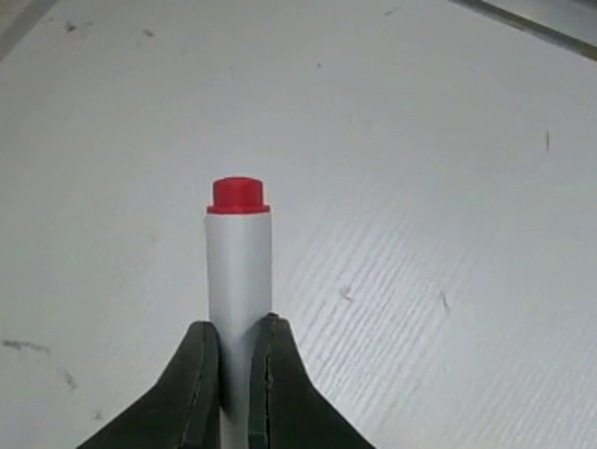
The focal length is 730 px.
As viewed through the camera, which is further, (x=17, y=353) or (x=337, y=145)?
(x=337, y=145)

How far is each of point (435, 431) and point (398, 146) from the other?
0.436 feet

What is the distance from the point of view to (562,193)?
330 millimetres

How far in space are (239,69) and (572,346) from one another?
0.208 m

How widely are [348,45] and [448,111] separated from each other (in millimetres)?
64

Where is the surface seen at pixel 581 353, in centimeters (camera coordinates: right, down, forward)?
(11.4, 5.3, 29.8)

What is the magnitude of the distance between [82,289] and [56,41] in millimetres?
151

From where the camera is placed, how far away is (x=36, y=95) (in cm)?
38.6

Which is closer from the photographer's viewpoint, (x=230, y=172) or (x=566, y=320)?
(x=566, y=320)

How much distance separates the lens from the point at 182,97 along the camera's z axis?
1.229 ft

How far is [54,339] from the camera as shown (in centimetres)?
32.4

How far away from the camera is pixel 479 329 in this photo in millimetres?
307

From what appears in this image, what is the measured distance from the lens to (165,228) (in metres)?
0.343

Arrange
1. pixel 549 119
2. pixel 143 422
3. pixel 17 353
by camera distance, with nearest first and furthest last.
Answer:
1. pixel 143 422
2. pixel 17 353
3. pixel 549 119

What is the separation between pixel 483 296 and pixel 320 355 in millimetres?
74

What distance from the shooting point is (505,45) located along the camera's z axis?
36.7cm

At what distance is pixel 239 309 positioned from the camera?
124 mm

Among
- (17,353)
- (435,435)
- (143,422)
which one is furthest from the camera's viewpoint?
(17,353)

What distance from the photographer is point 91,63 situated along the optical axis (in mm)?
390

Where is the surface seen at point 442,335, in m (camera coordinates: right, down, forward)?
(0.060, 0.047, 0.308)

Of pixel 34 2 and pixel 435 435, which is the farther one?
pixel 34 2

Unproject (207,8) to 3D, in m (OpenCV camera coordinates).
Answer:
(-0.049, -0.117, 0.398)

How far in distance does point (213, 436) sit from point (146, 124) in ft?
0.985
